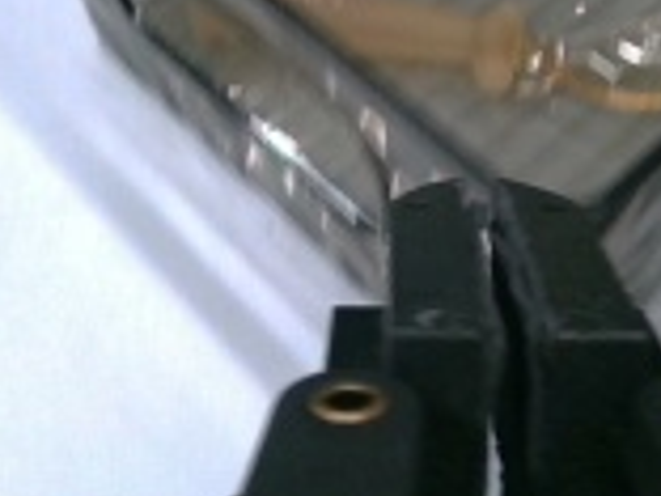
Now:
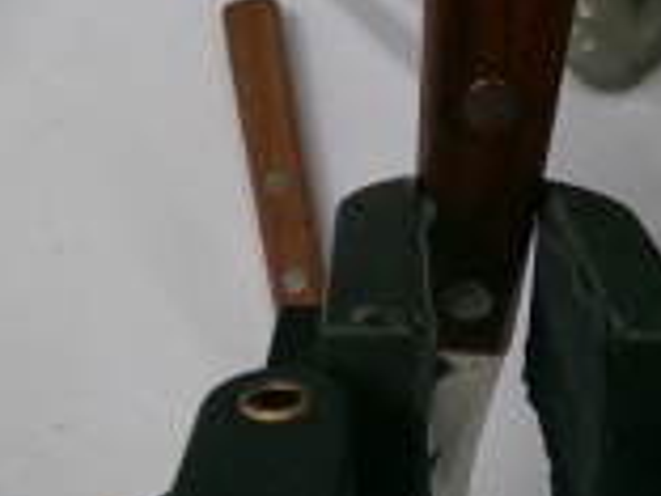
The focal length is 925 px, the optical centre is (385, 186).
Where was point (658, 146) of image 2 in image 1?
hidden
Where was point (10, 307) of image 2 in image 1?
out of view
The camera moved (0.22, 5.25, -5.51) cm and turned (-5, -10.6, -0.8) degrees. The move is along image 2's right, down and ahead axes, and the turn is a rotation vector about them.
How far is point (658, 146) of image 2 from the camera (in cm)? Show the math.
Same point in image 1: hidden, so can't triangulate
Depth by eye ≈ 22.0 cm
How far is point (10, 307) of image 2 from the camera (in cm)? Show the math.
Same point in image 1: out of view, so can't triangulate
Depth by eye ≈ 23.6 cm
